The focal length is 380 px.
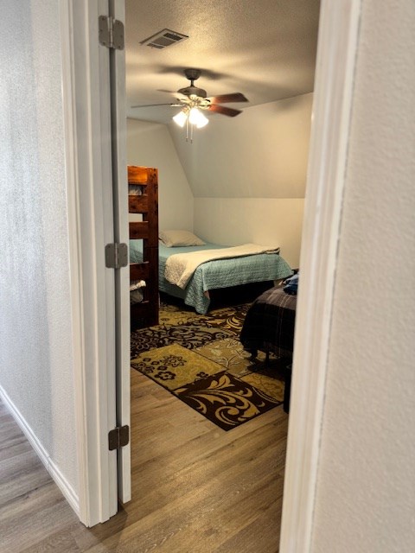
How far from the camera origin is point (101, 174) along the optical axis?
1323mm

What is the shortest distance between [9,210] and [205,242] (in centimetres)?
464

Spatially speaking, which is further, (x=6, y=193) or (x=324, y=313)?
(x=6, y=193)

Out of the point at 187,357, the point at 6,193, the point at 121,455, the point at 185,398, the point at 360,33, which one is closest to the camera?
the point at 360,33

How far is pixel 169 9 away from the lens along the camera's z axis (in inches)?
90.9

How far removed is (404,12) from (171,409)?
2.35 metres

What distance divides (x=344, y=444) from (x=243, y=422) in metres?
1.79

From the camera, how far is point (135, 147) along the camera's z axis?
5.73 metres

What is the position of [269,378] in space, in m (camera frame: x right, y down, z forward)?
(0.47, 0.78, 2.93)

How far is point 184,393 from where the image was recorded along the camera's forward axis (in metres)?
2.66

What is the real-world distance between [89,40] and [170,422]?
197 cm

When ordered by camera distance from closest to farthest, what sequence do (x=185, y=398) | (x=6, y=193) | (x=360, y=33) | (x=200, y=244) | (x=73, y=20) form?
(x=360, y=33) → (x=73, y=20) → (x=6, y=193) → (x=185, y=398) → (x=200, y=244)

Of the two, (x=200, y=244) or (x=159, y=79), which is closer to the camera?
(x=159, y=79)

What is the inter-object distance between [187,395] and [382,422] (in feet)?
7.14

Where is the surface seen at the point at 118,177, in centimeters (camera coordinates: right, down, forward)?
(-32, -36, 139)

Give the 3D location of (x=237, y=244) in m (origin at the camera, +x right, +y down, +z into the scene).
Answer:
(0.47, -0.49, 6.02)

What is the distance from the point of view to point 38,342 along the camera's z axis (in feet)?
6.07

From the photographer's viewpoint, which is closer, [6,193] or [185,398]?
[6,193]

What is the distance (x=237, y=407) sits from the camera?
8.21 ft

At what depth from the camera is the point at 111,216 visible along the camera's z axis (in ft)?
4.53

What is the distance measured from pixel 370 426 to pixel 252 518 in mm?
1283

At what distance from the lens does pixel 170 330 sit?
3.93 meters

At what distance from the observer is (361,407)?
0.61 metres
